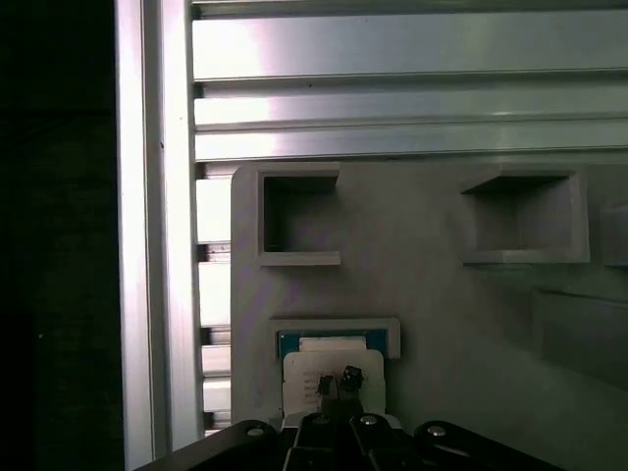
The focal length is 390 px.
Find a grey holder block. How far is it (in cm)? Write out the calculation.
Pixel: (531, 220)
Endpoints: (474, 215), (586, 213)
Span in the image = sqrt((586 - 474)^2 + (215 - 213)^2) = 112 px
Actual span ≈ 4.7 cm
Distance = focal length * actual span / span in the image = 390 * 4.7 / 112 = 16.4 cm
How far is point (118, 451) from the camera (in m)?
0.992
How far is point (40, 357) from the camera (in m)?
1.003
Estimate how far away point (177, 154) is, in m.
0.189
